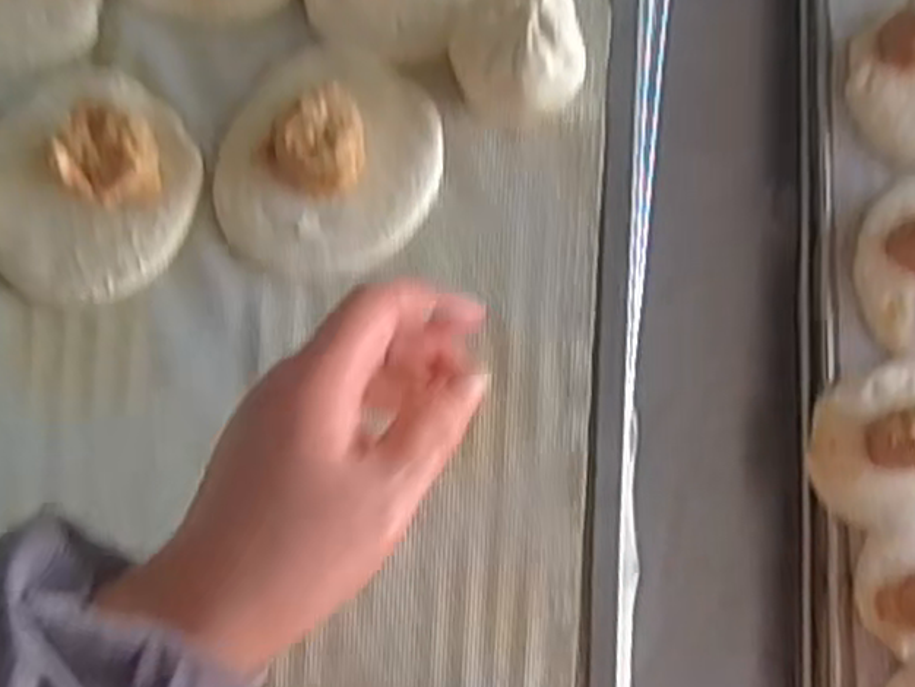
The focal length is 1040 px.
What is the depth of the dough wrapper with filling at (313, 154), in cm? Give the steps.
Edges: (329, 48), (329, 290)
Actual size ≈ 10.3 cm
Size in pixels = 290 - 48 = 242 px
Distance from the camera = focal length × actual size / size in pixels = 1040 × 10.3 / 242 = 44.3 cm
